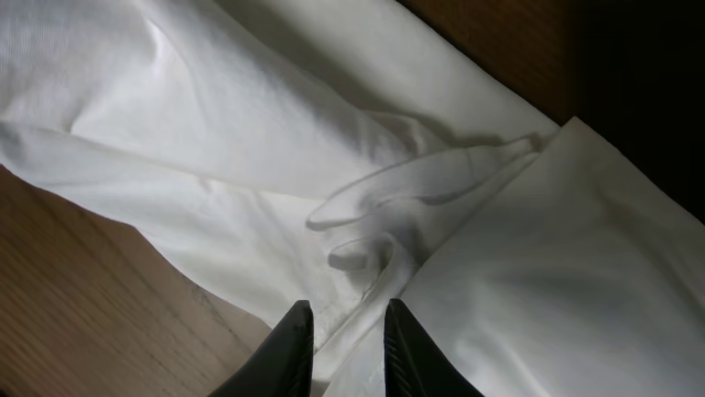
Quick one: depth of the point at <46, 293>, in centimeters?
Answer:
Estimated at 19.8 cm.
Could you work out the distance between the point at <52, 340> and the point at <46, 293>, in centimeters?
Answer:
Roughly 2.8 cm.
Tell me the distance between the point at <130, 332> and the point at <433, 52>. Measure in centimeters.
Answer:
It comes to 20.9 cm.
